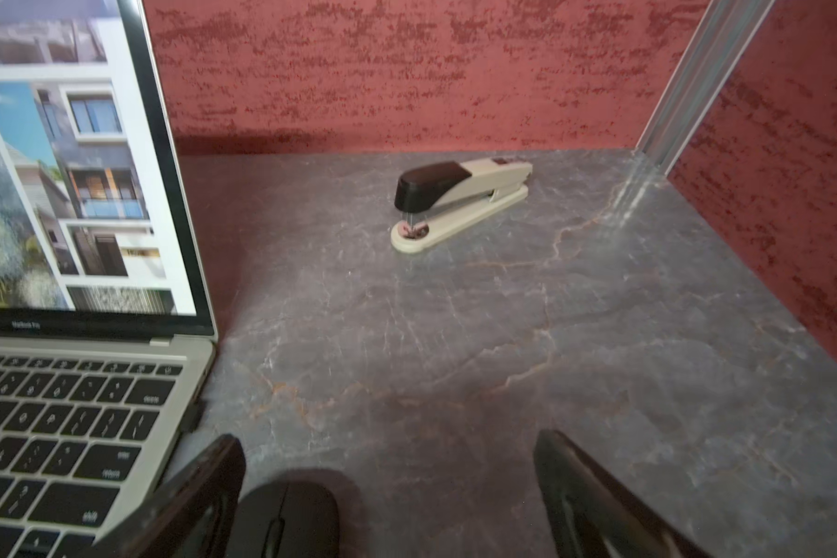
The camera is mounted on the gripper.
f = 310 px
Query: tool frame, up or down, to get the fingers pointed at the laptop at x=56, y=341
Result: Down.
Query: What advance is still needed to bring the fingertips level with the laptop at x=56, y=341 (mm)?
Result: 118 mm.
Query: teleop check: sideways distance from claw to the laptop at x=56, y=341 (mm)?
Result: Left: 241 mm.
